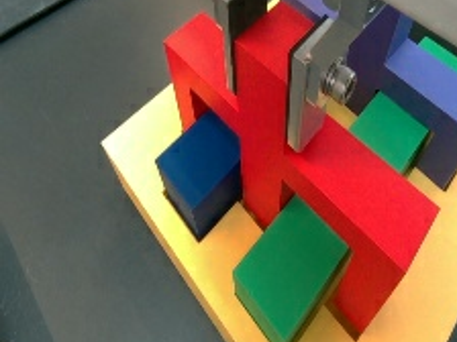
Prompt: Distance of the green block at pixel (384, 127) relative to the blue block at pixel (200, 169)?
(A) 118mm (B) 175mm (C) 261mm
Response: (A) 118mm

